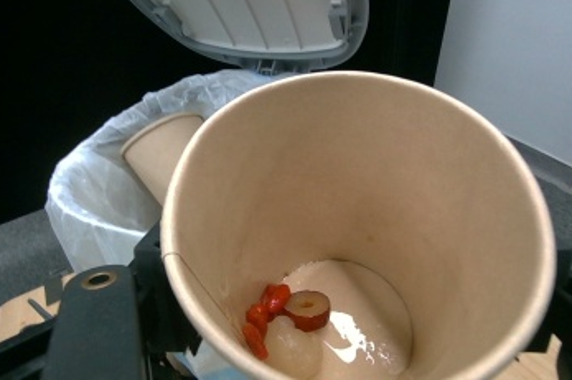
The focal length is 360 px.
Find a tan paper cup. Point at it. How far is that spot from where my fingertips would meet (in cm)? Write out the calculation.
Where the fingertips would meet: at (332, 203), depth ≈ 11.2 cm
Tan paper cup: at (345, 168), depth ≈ 12.6 cm
Ahead = object depth - fingertip depth = 12.6 - 11.2 = 1.4 cm
Right of the fingertips ≈ 0.6 cm
Down from the fingertips ≈ -1.1 cm
Straight-line distance = √(ahead² + right² + down²) = √(1.4² + 0.6² + (-1.1)²) = 1.9 cm
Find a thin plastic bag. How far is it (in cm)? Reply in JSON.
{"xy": [93, 236], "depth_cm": 19.6}
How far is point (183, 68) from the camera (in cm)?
121.8
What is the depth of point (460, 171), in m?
0.09
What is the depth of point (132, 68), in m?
1.14
